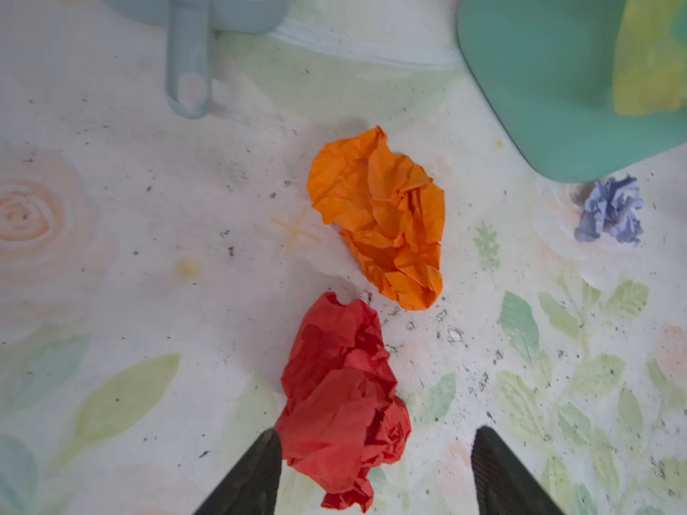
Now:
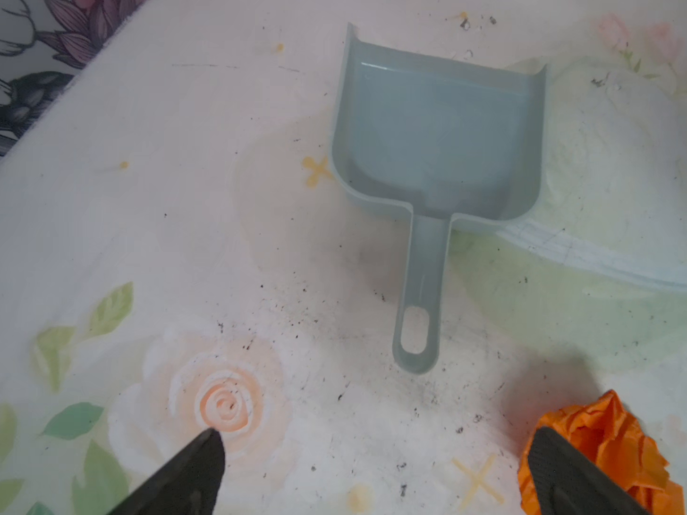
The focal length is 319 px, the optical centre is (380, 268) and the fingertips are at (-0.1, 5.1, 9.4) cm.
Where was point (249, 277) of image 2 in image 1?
[13, 94]
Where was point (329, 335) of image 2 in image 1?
[123, 137]
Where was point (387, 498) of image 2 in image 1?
[217, 261]
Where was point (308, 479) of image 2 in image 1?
[132, 263]
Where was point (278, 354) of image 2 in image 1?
[69, 162]
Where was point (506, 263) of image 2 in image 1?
[286, 59]
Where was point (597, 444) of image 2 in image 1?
[369, 161]
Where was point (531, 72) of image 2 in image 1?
out of view
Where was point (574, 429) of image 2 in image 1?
[352, 161]
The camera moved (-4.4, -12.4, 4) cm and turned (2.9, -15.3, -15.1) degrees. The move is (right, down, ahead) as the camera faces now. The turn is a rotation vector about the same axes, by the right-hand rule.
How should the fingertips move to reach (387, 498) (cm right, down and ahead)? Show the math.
Match in image 1: (217, 261)
Lens distortion: small
Without the rotation = (217, 261) rotated by (-2.9, 15.3, 15.1) degrees = (318, 249)
Parallax in y = 249 - 498 = -249 px
Pixels from centre = 249 - 268 = -19 px
Depth = (focal length * move down - pixels from centre * move ahead) / parallax = (319 * (-12.4) - (-19) * 4) / (-249) = (-3955.6 - (-76)) / (-249) = -3879.6 / (-249) = 15.6 cm
Right of the camera: about 0.3 cm
Down from the camera: about 10.5 cm
Offset = (right, down, depth) - fingertips = (0.3, 10.5, 15.6) - (-0.1, 5.1, 9.4) = (0.4, 5.4, 6.2) cm
Would closing now pinch that exact spot? no
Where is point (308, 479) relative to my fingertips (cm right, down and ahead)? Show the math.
Match in image 1: (132, 263)
Lens distortion: small
Without the rotation = (132, 263) rotated by (-2.9, 15.3, 15.1) degrees = (253, 234)
Parallax in y = 234 - 479 = -245 px
Pixels from centre = 234 - 268 = -34 px
Depth = (focal length * move down - pixels from centre * move ahead) / parallax = (319 * (-12.4) - (-34) * 4) / (-245) = (-3955.6 - (-136)) / (-245) = -3819.6 / (-245) = 15.6 cm
Right of the camera: about -3.5 cm
Down from the camera: about 9.7 cm
Offset = (right, down, depth) - fingertips = (-3.5, 9.7, 15.6) - (-0.1, 5.1, 9.4) = (-3.4, 4.6, 6.2) cm
Would closing now pinch that exact spot? no
